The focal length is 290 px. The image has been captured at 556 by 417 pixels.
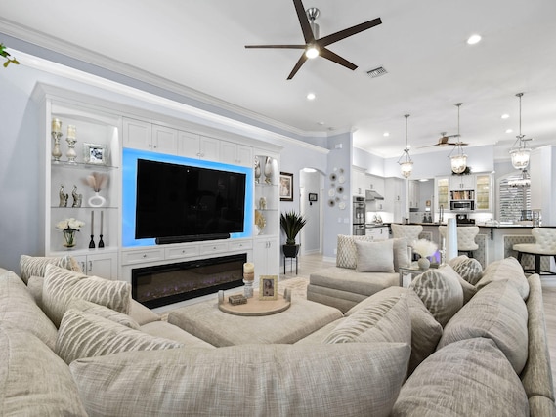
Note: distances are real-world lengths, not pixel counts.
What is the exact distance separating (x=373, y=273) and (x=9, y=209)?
4.03 meters

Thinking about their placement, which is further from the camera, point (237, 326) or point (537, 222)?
point (537, 222)

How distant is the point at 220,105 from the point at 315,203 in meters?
5.10

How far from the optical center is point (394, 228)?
533cm

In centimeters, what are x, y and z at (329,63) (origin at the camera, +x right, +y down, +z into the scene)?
(67, -186, 376)

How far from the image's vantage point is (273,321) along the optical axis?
83.3 inches

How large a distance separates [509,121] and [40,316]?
312 inches

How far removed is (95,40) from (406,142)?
23.4ft

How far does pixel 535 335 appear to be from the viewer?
116cm

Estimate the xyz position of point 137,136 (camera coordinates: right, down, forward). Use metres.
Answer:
(-1.68, -0.86, 3.44)

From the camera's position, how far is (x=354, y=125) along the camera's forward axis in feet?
21.2

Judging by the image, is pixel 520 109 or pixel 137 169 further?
pixel 520 109

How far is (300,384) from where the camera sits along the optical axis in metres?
0.57

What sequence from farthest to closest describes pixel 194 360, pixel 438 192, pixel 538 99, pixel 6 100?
1. pixel 438 192
2. pixel 538 99
3. pixel 6 100
4. pixel 194 360

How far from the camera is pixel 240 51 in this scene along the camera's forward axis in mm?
3452

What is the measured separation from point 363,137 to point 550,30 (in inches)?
172

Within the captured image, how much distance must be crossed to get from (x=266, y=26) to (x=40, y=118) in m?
2.55

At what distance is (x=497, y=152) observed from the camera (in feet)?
29.0

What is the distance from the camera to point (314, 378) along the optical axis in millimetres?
580

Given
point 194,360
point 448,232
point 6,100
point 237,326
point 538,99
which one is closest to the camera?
point 194,360

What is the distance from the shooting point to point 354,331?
2.86 ft

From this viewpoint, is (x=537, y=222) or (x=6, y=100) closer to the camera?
(x=6, y=100)

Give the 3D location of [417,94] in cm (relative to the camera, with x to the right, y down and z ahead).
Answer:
(228, -186, 477)
